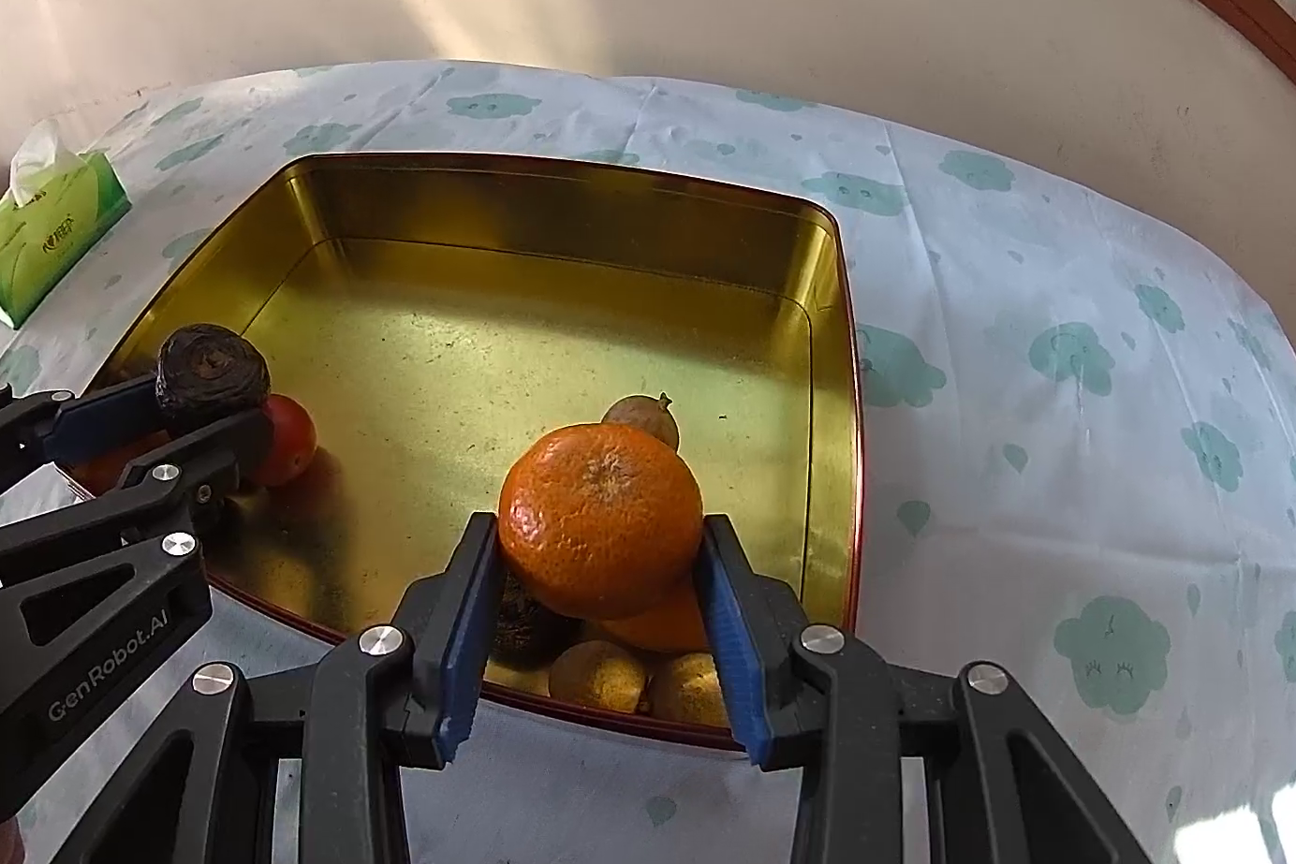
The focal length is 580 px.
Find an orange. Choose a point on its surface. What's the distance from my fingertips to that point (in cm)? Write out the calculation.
Where the fingertips would meet: at (601, 543), depth ≈ 12.9 cm
Orange: at (601, 507), depth ≈ 10.2 cm
Forward = object depth - fingertip depth = 10.2 - 12.9 = -2.7 cm
Right of the fingertips ≈ 0.0 cm
Down from the fingertips ≈ -1.5 cm
Distance = √(forward² + right² + down²) = √((-2.7)² + 0.0² + (-1.5)²) = 3.1 cm
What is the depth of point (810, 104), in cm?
36.5
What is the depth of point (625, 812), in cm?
11.6
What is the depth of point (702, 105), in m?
0.35
